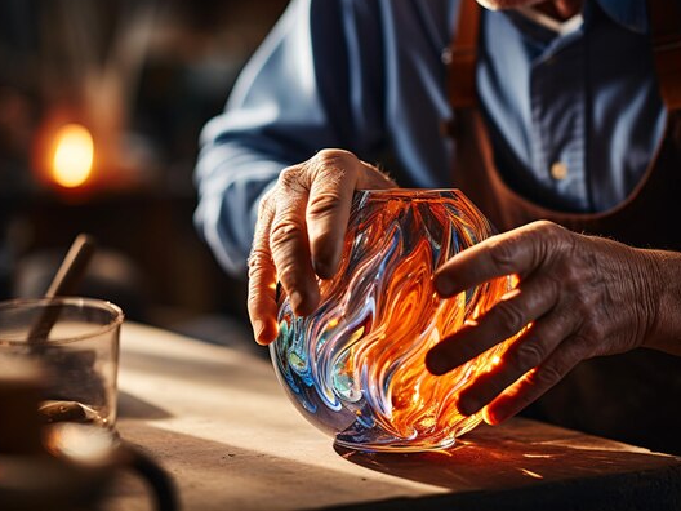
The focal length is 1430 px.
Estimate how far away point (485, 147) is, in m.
1.293
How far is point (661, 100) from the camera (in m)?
1.214
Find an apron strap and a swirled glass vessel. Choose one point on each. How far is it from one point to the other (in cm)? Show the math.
Apron strap: at (463, 54), depth: about 132.0 cm
Swirled glass vessel: at (387, 327), depth: about 88.1 cm
Difference in the image plane: about 23.7 cm
Depth difference = 132.0 - 88.1 = 43.9 cm
Distance = sqrt(difference in the image plane^2 + depth difference^2) = sqrt(23.7^2 + 43.9^2) = 49.9 cm
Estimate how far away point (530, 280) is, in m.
0.899
